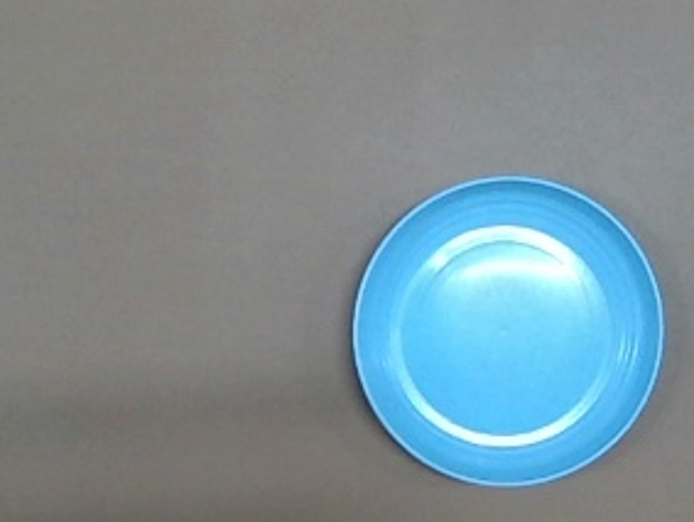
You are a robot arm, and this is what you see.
Let me know the depth of the spot at pixel (646, 62). Report lengths in cm. Answer in a sentence.
Answer: Relative to the camera, the spot at pixel (646, 62) sits at a depth of 61.4 centimetres.
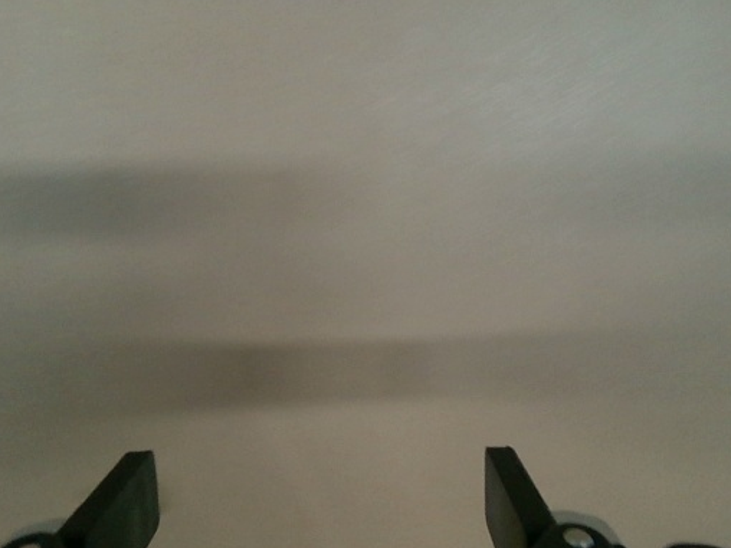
Let me know the depth of the spot at pixel (148, 212). Report lengths in cm. Answer in a sentence.
Answer: Relative to the camera, the spot at pixel (148, 212) sits at a depth of 24.5 centimetres.
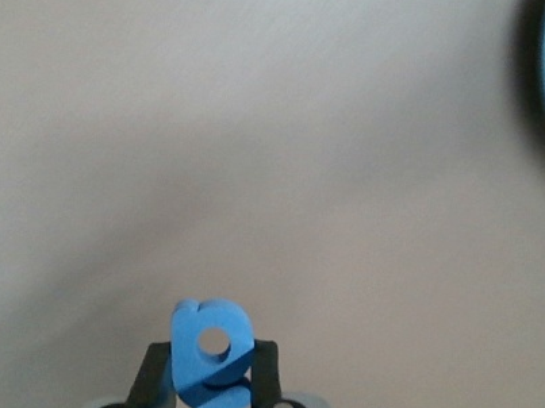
Let me know the depth of the spot at pixel (223, 320). Report lengths in cm. Answer in a sentence.
Answer: Relative to the camera, the spot at pixel (223, 320) sits at a depth of 14.6 centimetres.
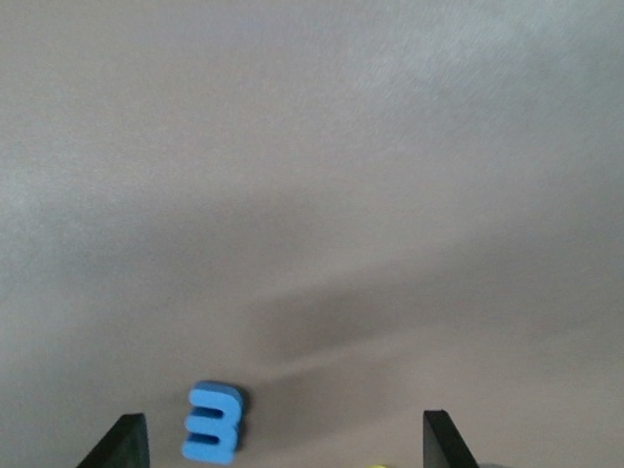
Let me know the depth of the spot at pixel (47, 32). Report lengths in cm. Answer in a sentence.
Answer: Relative to the camera, the spot at pixel (47, 32) sits at a depth of 18.9 centimetres.
